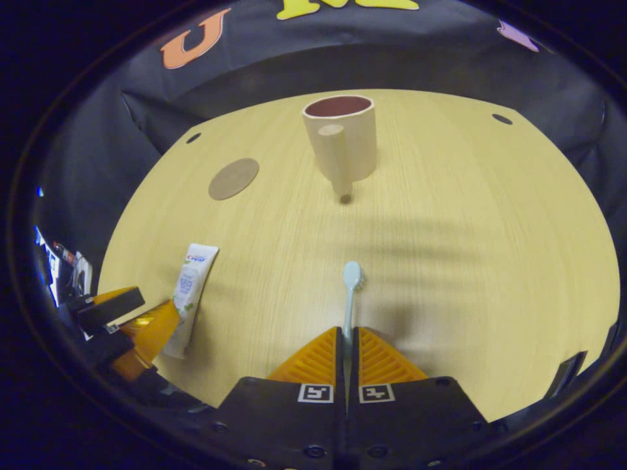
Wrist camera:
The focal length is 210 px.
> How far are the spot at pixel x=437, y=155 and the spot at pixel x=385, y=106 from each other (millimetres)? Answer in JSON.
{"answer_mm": 217}
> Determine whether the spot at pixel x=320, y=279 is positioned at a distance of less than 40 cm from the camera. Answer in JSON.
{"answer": true}
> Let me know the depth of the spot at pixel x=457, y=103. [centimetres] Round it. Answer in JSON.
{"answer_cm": 32}
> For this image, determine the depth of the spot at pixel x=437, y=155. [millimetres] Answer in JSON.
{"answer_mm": 241}
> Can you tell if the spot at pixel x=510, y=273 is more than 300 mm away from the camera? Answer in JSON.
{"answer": false}
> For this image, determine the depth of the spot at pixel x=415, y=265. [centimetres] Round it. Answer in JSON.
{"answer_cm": 18}
